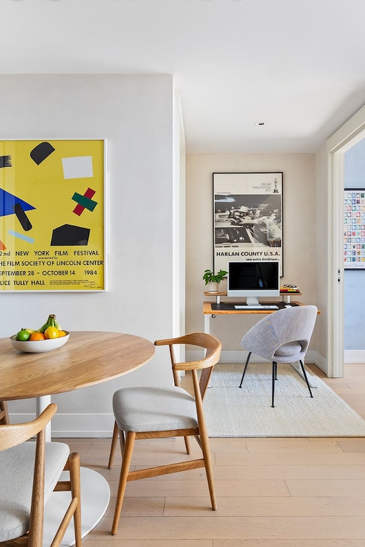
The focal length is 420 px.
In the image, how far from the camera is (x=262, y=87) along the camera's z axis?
9.69 feet

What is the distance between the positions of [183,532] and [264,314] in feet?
9.58

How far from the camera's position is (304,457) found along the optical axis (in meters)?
2.50

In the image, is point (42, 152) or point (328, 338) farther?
point (328, 338)

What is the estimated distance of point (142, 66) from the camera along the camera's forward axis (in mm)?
2644

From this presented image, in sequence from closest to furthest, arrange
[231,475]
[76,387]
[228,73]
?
1. [76,387]
2. [231,475]
3. [228,73]

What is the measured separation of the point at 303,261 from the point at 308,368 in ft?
3.91

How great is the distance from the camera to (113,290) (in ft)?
9.23

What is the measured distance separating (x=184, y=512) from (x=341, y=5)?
2.54 metres

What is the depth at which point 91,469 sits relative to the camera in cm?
234

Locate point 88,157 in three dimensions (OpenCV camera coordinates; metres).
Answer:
(-0.62, -0.77, 2.76)

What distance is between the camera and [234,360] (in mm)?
4738

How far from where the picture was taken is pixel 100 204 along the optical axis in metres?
2.77

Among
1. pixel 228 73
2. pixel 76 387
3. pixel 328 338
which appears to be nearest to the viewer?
pixel 76 387

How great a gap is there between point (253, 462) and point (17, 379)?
1529 millimetres

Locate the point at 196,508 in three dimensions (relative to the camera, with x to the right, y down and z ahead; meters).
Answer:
(0.07, 1.12, 2.02)

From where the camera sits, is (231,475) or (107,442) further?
(107,442)

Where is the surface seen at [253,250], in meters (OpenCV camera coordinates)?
(0.81, -0.27, 4.73)

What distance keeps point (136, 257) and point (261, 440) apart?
57.7 inches

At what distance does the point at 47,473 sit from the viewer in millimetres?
1389

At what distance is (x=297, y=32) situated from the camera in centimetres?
223

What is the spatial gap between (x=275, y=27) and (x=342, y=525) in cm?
246

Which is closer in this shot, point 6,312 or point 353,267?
point 6,312
